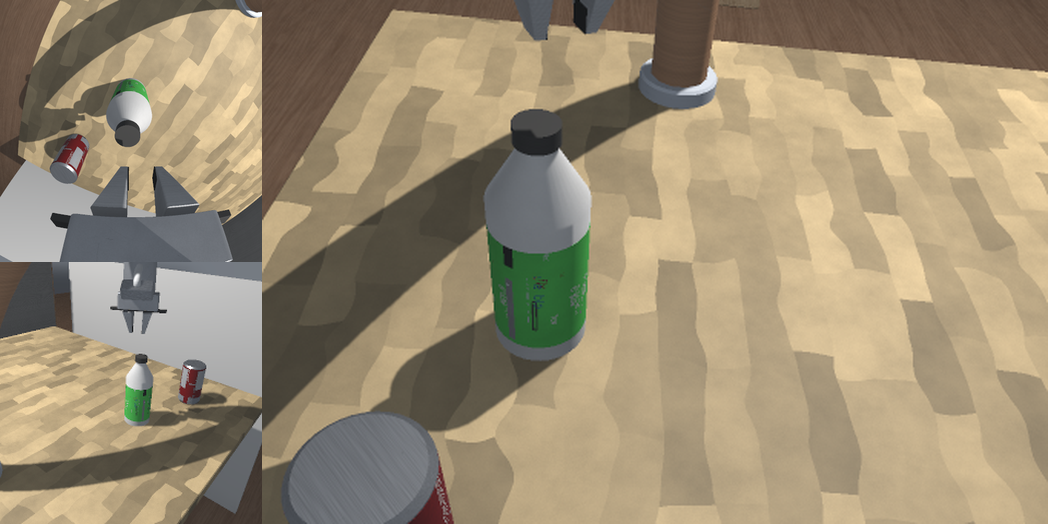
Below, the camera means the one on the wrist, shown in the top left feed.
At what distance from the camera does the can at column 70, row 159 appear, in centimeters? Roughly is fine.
31 cm

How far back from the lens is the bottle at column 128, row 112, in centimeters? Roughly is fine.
20 cm

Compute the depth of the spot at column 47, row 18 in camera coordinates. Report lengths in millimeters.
761 mm

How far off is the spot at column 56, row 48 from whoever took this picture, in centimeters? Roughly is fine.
29 cm

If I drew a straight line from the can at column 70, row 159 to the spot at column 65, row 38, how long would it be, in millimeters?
263 mm

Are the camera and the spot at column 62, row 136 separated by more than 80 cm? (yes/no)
No

